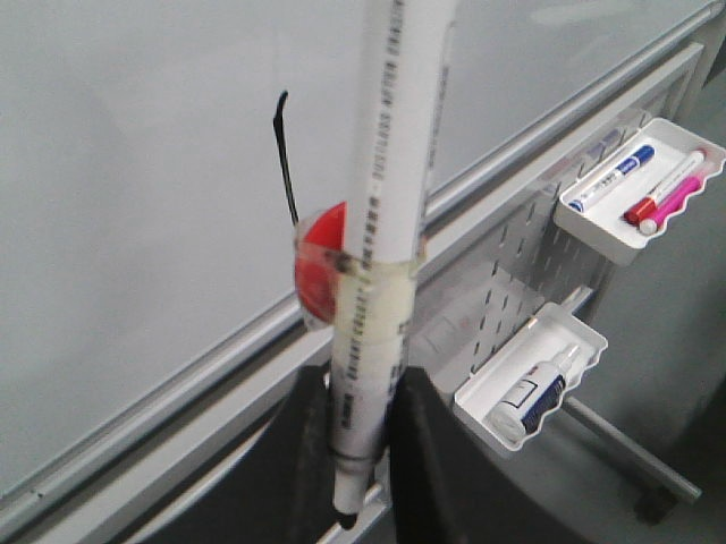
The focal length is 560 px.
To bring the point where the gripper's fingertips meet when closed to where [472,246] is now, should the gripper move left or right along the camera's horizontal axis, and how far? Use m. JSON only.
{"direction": "right", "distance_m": 0.084}

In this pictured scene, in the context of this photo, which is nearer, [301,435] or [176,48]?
[301,435]

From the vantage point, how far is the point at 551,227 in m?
0.55

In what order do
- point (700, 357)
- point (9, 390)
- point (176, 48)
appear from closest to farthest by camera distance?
point (176, 48) < point (9, 390) < point (700, 357)

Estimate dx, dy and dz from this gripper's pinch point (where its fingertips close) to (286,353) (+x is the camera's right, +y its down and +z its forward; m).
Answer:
(-0.043, 0.025, 0.199)

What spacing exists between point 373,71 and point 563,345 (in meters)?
0.64

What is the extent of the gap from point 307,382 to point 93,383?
5.98 inches

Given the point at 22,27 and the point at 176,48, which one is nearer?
the point at 22,27

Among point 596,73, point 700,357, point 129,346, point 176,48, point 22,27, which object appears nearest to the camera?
point 22,27

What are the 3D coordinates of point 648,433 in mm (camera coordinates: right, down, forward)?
(561, 364, 1114)

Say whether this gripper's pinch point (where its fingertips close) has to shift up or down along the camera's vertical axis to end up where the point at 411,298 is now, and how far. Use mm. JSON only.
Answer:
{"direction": "up", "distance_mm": 25}

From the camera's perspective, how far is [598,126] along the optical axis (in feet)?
1.55

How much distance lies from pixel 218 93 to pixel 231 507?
0.15 meters

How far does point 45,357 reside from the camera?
7.72 inches

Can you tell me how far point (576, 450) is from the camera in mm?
1095

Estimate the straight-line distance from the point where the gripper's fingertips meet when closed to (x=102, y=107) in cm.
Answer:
11.7

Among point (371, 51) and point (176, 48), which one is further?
point (176, 48)

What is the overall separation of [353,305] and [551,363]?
1.940ft

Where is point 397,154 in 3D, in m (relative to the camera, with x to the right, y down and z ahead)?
(0.005, -0.014, 0.082)

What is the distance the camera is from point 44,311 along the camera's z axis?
0.19 m

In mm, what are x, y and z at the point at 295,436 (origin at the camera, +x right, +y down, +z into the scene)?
(-10, 28, 84)

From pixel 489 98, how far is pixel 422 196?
0.26 m

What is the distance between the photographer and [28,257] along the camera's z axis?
0.566ft

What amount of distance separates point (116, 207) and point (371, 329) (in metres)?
0.13

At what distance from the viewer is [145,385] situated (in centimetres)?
24.1

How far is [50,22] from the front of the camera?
0.14 meters

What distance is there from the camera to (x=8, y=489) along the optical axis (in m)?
0.22
